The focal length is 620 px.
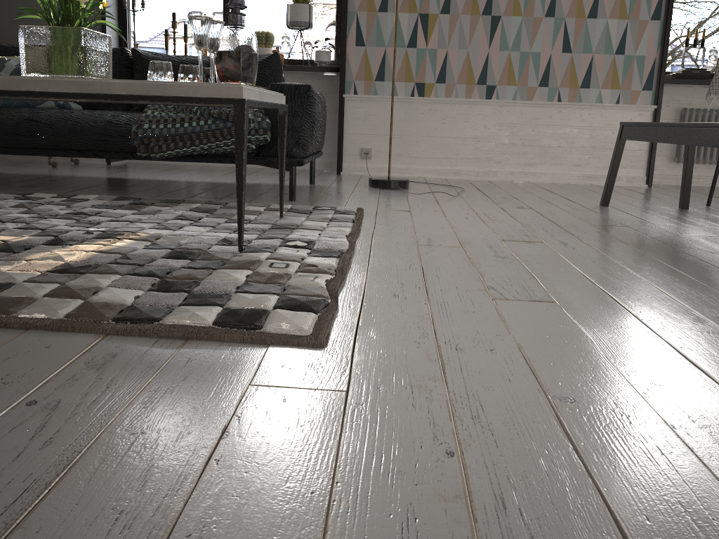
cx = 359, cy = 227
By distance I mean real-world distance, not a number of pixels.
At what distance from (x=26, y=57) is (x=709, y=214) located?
10.4ft

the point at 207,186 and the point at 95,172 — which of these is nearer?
the point at 207,186

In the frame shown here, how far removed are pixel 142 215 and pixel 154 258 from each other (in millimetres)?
799

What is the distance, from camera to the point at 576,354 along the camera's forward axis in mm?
1176

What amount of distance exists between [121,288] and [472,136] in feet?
11.8

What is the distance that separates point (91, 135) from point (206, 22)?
133cm

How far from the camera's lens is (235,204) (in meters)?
2.82

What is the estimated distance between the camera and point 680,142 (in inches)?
102

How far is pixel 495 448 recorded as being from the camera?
82 cm

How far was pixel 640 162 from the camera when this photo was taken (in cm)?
462

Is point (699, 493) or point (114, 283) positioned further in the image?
point (114, 283)

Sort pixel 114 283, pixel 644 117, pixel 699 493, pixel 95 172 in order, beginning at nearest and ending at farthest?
pixel 699 493
pixel 114 283
pixel 95 172
pixel 644 117

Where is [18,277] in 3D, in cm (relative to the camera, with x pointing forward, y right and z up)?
(146, -80, -12)

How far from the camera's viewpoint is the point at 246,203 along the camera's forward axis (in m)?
2.88

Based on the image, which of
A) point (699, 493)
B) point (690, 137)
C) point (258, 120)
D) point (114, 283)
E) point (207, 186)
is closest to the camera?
point (699, 493)

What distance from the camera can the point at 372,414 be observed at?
90cm

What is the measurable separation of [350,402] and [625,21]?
4.37 m

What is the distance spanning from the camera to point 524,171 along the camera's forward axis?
4.66m

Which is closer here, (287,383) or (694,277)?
(287,383)

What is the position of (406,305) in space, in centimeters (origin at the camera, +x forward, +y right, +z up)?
(145, 11, -18)

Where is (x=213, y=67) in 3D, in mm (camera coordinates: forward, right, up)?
(2157, -508, 556)

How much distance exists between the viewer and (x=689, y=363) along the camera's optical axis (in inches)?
45.6

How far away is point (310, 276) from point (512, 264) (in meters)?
0.68
